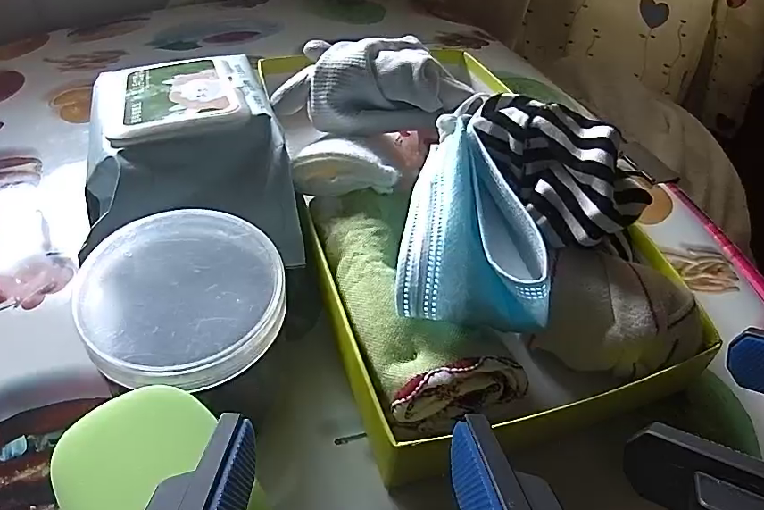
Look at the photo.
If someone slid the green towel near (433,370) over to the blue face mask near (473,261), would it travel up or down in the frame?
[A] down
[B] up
B
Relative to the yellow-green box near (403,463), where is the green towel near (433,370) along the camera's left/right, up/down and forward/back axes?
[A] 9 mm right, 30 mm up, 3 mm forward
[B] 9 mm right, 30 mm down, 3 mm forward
A
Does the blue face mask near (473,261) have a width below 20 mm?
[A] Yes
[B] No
B
